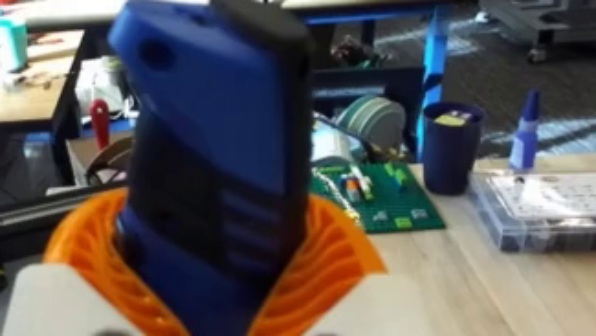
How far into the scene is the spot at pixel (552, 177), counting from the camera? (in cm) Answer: 89.3
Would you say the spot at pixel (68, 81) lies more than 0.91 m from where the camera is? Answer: yes
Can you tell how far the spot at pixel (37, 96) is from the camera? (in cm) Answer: 145.3
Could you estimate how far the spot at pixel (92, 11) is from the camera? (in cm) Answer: 202.1
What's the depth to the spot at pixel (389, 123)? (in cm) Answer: 126.8
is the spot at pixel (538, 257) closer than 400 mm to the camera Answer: no
